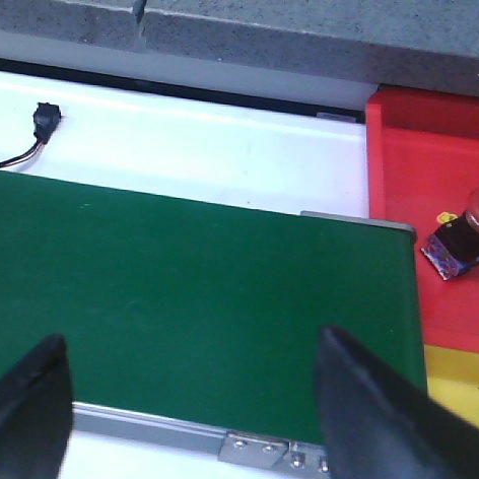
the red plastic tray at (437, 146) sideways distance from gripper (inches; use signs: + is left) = -9.1
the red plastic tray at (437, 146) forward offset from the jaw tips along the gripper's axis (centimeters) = 38.0
